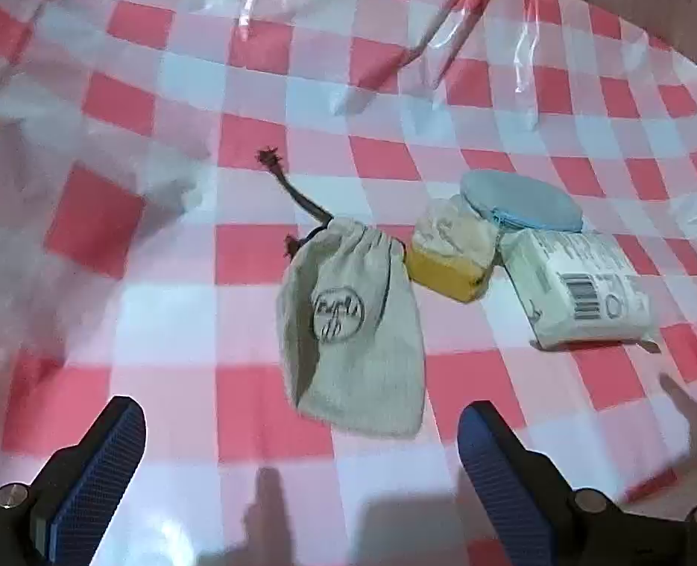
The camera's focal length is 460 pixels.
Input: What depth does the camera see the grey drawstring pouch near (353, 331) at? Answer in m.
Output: roughly 0.245 m
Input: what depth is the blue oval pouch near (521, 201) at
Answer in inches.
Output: roughly 13.0 in
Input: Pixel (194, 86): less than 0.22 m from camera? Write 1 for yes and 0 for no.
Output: 0
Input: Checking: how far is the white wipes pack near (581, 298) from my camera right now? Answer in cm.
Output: roughly 25.1 cm
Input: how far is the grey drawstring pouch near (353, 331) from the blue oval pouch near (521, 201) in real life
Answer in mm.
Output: roughly 178 mm
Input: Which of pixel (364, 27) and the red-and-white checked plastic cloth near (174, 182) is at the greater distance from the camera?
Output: pixel (364, 27)
